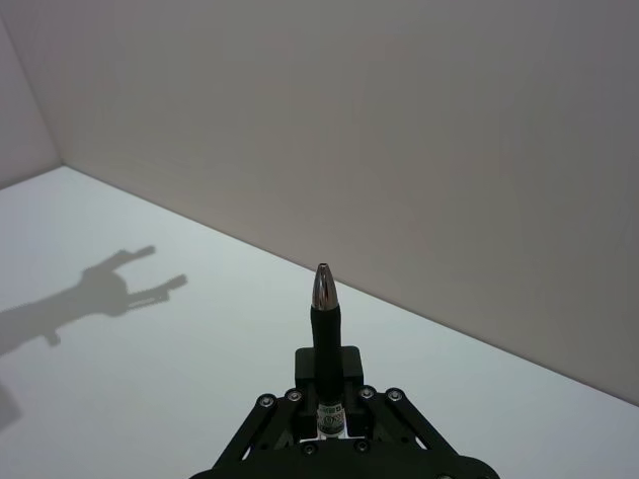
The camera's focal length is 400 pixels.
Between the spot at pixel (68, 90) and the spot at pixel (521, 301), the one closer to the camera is the spot at pixel (521, 301).
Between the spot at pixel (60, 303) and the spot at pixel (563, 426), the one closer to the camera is the spot at pixel (563, 426).
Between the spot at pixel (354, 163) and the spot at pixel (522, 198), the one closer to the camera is the spot at pixel (522, 198).
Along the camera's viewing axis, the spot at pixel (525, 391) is 15 in out.
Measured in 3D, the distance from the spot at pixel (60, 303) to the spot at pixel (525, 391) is 22 in.
